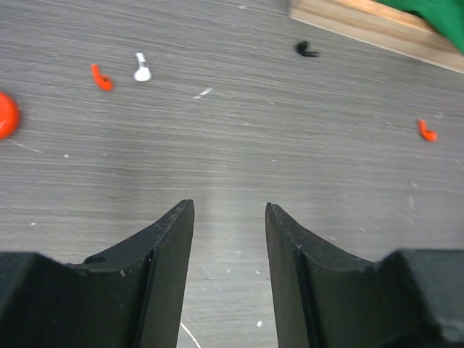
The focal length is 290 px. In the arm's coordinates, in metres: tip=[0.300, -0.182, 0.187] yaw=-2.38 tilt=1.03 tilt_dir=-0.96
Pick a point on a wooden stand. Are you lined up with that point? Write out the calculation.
Wooden stand: at (366, 21)
Where the gripper would land if lowered straight down: (189, 208)
Error right in the picture ~ 0.200 m
Error up in the picture ~ 0.230 m
Picture right, in the arm's axes = (cos(yaw), sin(yaw)) = (cos(-2.38), sin(-2.38)) = (-0.724, -0.690)
Picture up, in the arm's axes = (-sin(yaw), cos(yaw)) = (0.690, -0.724)
Move = error right * picture right + error up * picture up = 0.200 * (-0.724, -0.690) + 0.230 * (0.690, -0.724) = (0.014, -0.305) m
Goal = tip + move = (0.300, -0.182) + (0.014, -0.305) = (0.314, -0.487) m
Distance to move = sqrt(0.014**2 + (-0.305)**2) = 0.305 m
Lined up (within 0.02 m)? 0.305 >= 0.02, so no
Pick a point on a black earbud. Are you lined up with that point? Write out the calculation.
Black earbud: at (303, 45)
Where the gripper would land if lowered straight down: (189, 208)
Error right in the picture ~ 0.129 m
Error up in the picture ~ 0.202 m
Picture right, in the arm's axes = (cos(yaw), sin(yaw)) = (cos(-2.38), sin(-2.38)) = (-0.724, -0.690)
Picture up, in the arm's axes = (-sin(yaw), cos(yaw)) = (0.690, -0.724)
Move = error right * picture right + error up * picture up = 0.129 * (-0.724, -0.690) + 0.202 * (0.690, -0.724) = (0.046, -0.235) m
Goal = tip + move = (0.300, -0.182) + (0.046, -0.235) = (0.346, -0.417) m
Distance to move = sqrt(0.046**2 + (-0.235)**2) = 0.239 m
Lined up (within 0.02 m)? 0.239 >= 0.02, so no
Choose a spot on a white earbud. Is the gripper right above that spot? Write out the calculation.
White earbud: at (142, 75)
Where the gripper would land if lowered straight down: (189, 208)
Error right in the picture ~ -0.057 m
Error up in the picture ~ 0.142 m
Picture right, in the arm's axes = (cos(yaw), sin(yaw)) = (cos(-2.38), sin(-2.38)) = (-0.724, -0.690)
Picture up, in the arm's axes = (-sin(yaw), cos(yaw)) = (0.690, -0.724)
Move = error right * picture right + error up * picture up = -0.057 * (-0.724, -0.690) + 0.142 * (0.690, -0.724) = (0.139, -0.063) m
Goal = tip + move = (0.300, -0.182) + (0.139, -0.063) = (0.439, -0.245) m
Distance to move = sqrt(0.139**2 + (-0.063)**2) = 0.153 m
Lined up (within 0.02 m)? 0.153 >= 0.02, so no
